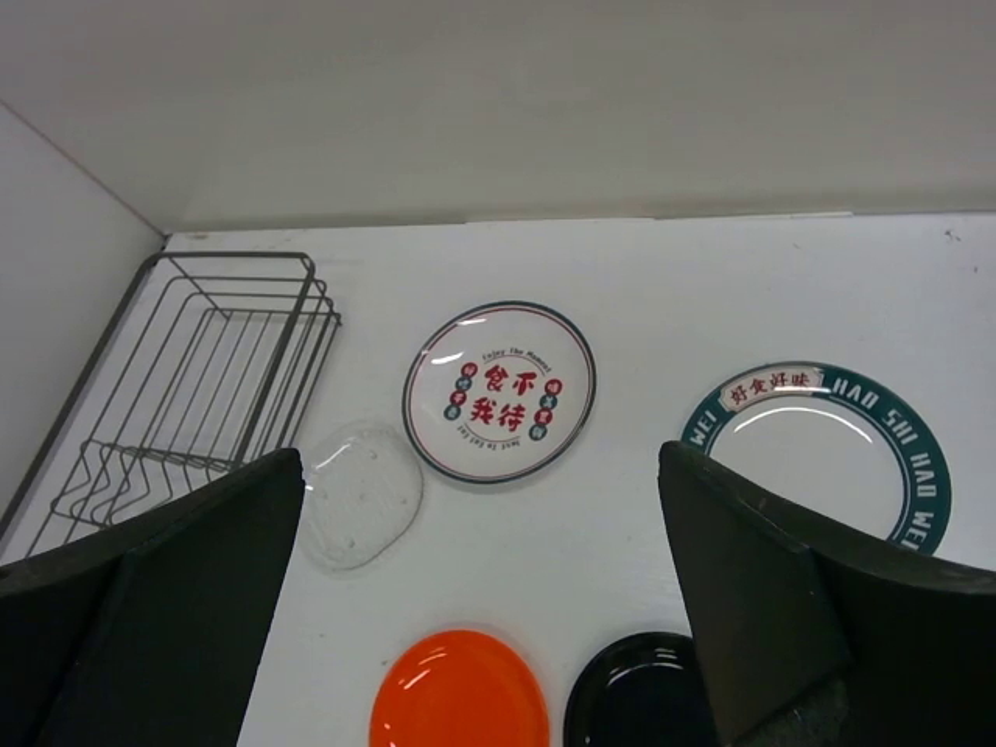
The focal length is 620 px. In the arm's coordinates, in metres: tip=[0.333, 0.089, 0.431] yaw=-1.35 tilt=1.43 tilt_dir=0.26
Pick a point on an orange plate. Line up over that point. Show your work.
Orange plate: at (458, 691)
Where the gripper would land: (640, 658)
Gap right in the image ≈ -0.150 m
Gap up in the image ≈ -0.017 m
Image right, in the arm's axes = (cos(yaw), sin(yaw)) = (cos(-1.35), sin(-1.35)) = (0.219, -0.976)
Image up, in the arm's axes = (-sin(yaw), cos(yaw)) = (0.976, 0.219)
Move = gap right × image right + gap up × image up = -0.150 × (0.219, -0.976) + (-0.017) × (0.976, 0.219) = (-0.049, 0.143) m
Goal = tip + move = (0.333, 0.089) + (-0.049, 0.143) = (0.284, 0.232) m
Length of the move = √((-0.049)² + 0.143²) = 0.151 m
Lined up before the move (within 0.02 m)? 0.151 ≥ 0.02, so no
